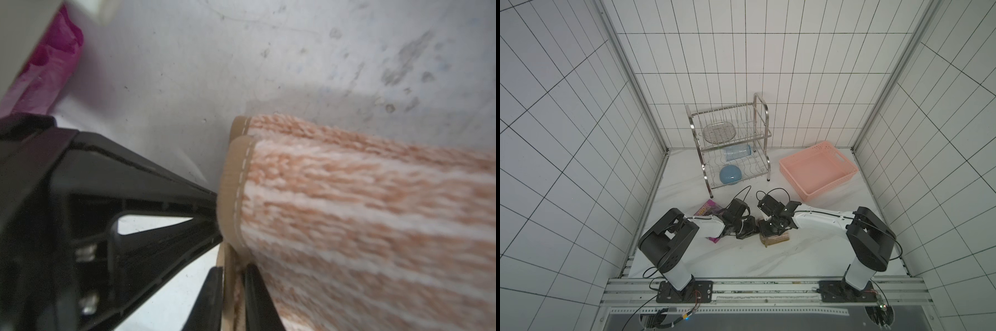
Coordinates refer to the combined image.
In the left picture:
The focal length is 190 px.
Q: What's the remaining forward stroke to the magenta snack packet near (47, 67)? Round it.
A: 0.05 m in the pointing direction.
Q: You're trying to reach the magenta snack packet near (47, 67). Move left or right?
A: It's left for the magenta snack packet near (47, 67).
